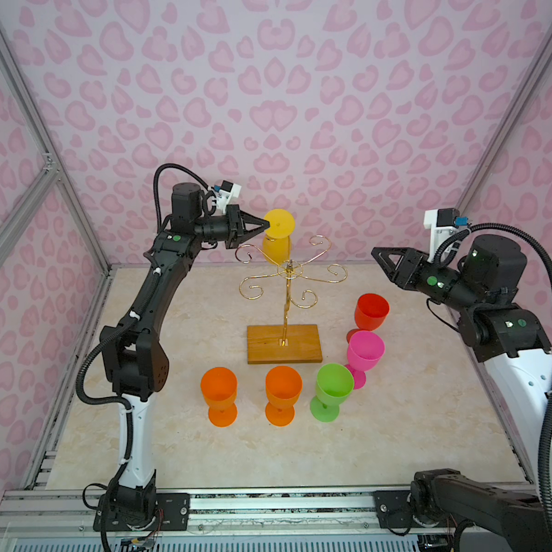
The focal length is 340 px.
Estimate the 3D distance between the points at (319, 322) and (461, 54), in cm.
74.6
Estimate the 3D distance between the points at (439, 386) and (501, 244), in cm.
58.1
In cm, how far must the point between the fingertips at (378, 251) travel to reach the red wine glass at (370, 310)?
29.5
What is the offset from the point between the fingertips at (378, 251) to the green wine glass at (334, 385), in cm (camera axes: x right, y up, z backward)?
-4.4, -30.0, -16.3
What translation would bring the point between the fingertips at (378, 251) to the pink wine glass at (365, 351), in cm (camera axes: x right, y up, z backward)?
2.7, -21.9, -16.1
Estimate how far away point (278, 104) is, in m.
0.863
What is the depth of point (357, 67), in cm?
80.6
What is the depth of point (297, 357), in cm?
97.6
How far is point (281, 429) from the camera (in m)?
0.864
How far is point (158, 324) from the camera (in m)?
0.603
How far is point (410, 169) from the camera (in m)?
0.993
